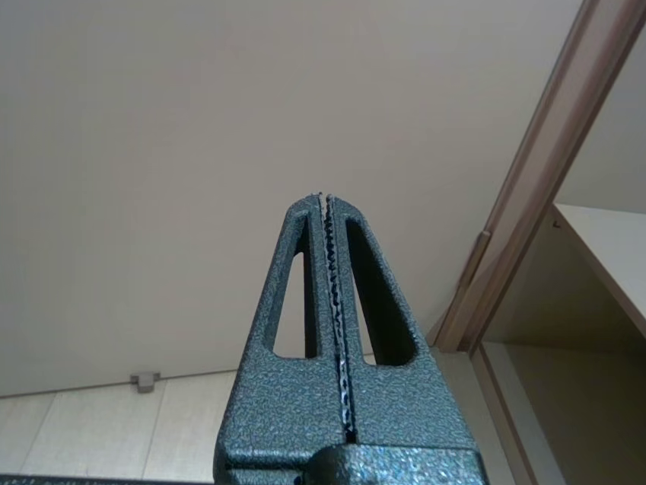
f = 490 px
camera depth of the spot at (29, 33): 48.8 cm.
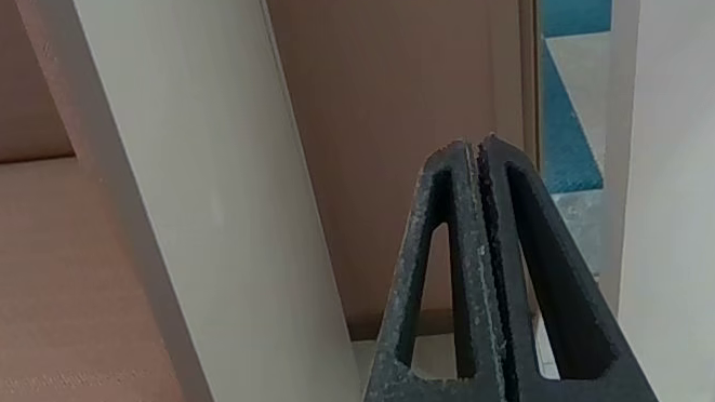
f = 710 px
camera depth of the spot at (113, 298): 59.9 cm.
